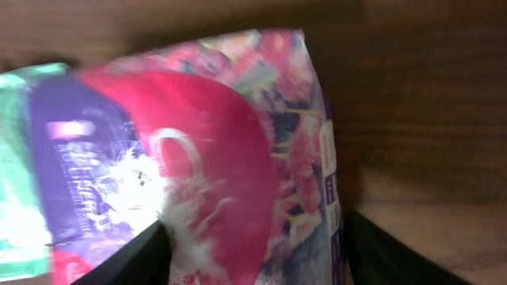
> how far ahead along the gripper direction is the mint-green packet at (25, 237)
Something like 2.9 centimetres.
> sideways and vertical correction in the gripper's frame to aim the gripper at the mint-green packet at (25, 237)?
It's 12.0 centimetres left and 3.2 centimetres down.
